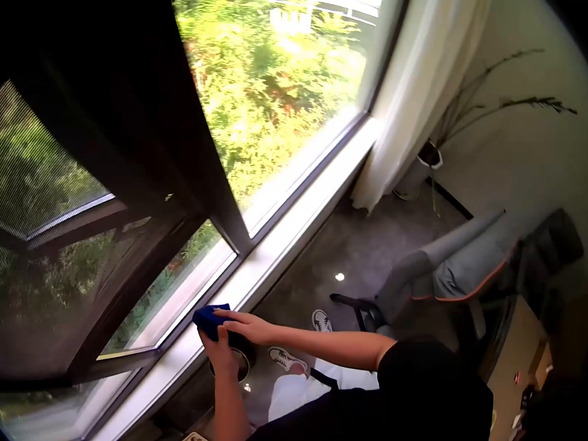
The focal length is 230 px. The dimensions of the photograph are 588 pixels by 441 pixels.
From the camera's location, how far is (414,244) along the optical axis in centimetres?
152.4

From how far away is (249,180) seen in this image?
5.700m

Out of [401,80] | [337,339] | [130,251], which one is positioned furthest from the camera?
[401,80]

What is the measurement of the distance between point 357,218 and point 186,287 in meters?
1.298

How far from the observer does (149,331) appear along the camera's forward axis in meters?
0.733

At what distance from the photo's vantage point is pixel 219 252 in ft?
2.963

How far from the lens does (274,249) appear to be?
90.7cm

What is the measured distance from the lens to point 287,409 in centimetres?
52.1

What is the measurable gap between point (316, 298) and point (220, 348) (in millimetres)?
1097

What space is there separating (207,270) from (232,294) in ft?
0.489

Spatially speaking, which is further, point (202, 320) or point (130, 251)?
point (202, 320)

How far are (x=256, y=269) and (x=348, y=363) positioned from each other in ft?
1.816

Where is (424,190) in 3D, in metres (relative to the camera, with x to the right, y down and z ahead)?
(1.093, -0.248, 1.663)

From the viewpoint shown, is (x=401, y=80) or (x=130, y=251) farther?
(x=401, y=80)

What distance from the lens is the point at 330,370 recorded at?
61.9 centimetres

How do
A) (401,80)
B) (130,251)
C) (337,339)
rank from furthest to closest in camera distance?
(401,80) → (337,339) → (130,251)

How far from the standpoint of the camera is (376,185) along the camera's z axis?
52.33 inches

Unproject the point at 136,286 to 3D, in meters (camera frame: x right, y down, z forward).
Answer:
(-0.294, 0.124, 0.338)

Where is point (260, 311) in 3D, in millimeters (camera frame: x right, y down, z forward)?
(-210, 589, 1375)

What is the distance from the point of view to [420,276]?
58.7 cm

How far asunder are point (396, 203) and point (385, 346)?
1518mm

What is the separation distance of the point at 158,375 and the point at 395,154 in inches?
60.26
